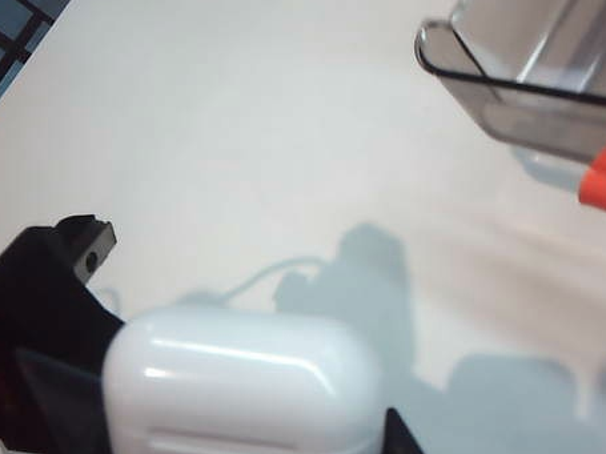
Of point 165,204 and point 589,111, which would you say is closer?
point 589,111

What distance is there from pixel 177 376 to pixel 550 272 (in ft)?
0.560

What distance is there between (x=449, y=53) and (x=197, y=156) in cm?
24.5

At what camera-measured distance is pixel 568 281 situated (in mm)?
213

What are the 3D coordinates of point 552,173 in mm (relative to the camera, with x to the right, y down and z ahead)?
(97, -21, 235)

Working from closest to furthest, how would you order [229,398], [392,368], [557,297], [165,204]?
[229,398] < [557,297] < [392,368] < [165,204]

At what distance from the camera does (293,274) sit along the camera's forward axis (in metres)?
0.295

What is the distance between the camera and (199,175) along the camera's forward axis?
38.2 cm

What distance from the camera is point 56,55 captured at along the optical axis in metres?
0.646

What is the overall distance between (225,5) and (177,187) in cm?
16.3

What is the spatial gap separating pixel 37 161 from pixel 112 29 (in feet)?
0.481

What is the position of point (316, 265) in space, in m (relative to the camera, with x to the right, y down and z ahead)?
(0.006, 0.018, 0.288)

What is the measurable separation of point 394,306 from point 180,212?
17.4cm

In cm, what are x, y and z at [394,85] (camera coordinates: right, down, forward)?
(4.8, -7.3, 31.0)

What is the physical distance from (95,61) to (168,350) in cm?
54.4

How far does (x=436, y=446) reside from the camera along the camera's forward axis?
0.217 meters

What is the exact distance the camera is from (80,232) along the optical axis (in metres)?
0.184

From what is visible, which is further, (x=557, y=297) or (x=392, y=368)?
(x=392, y=368)

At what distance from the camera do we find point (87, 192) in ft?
1.517

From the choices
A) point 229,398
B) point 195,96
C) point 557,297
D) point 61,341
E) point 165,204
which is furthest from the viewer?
point 195,96

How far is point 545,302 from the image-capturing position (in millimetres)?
215

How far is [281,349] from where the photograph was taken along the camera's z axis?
0.086 meters

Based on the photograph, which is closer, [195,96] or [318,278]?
[318,278]
